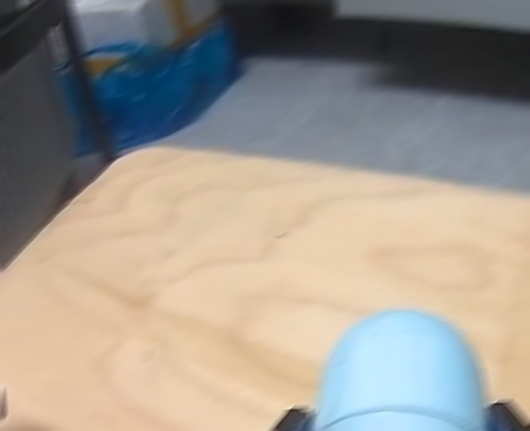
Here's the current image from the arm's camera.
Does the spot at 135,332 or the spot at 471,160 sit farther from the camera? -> That would be the spot at 471,160.
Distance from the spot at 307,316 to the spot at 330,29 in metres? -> My estimate is 1.281m.
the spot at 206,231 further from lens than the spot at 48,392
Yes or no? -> Yes
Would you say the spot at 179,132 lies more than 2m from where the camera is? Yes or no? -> No
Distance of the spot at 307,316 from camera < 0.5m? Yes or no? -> Yes
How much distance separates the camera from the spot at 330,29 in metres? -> It's about 1.387m away.
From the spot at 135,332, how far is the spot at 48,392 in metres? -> The distance is about 0.040m.
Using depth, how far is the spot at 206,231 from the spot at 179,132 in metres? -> It's about 0.893m.
